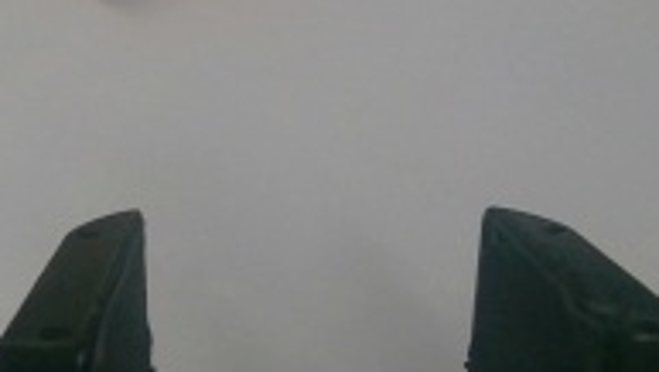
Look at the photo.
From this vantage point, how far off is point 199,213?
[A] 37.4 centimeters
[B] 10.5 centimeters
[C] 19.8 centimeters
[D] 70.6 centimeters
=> C
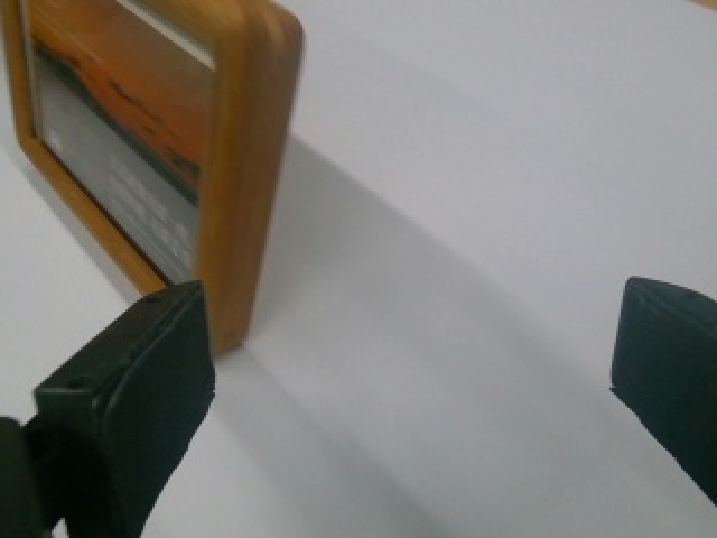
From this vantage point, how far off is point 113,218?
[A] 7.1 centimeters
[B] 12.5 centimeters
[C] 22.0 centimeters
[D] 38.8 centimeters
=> C
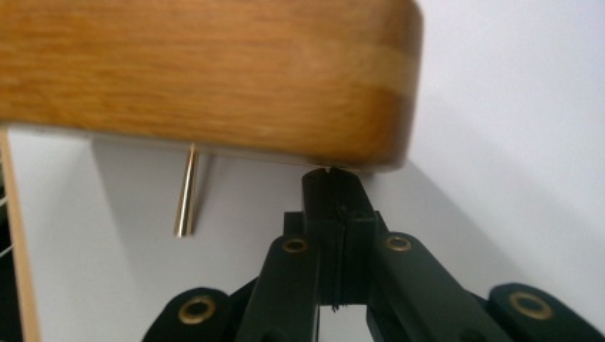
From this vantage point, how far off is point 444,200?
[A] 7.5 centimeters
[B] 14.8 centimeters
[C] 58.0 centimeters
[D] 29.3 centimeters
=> B
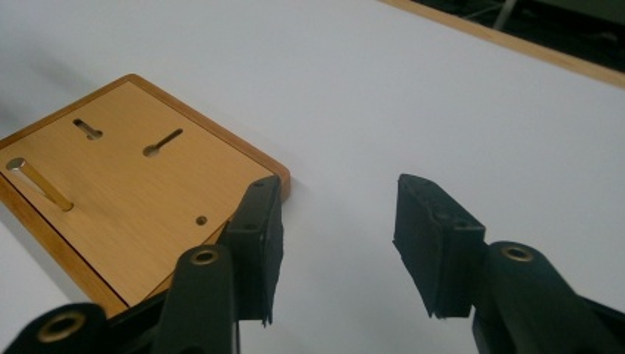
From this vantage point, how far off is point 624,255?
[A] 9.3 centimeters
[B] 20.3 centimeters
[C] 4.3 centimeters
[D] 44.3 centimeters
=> B
